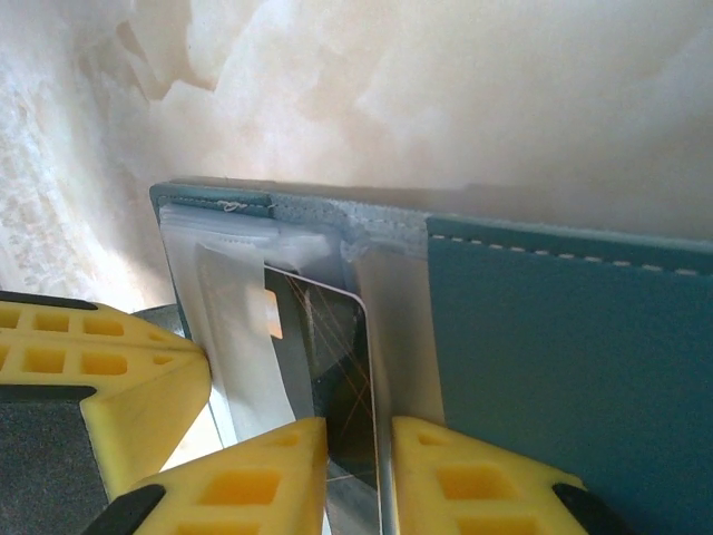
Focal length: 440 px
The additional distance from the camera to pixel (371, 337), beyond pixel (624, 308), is 3.2 centimetres.
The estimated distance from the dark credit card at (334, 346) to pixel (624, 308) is 5.3 centimetres.
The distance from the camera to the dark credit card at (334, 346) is 8.9 centimetres.
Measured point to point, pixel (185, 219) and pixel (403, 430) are 7.6 centimetres apart.
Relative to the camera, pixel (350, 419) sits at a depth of 9.3 centimetres.
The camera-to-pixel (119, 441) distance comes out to 9.7 centimetres.
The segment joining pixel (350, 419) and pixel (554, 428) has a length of 4.3 centimetres.
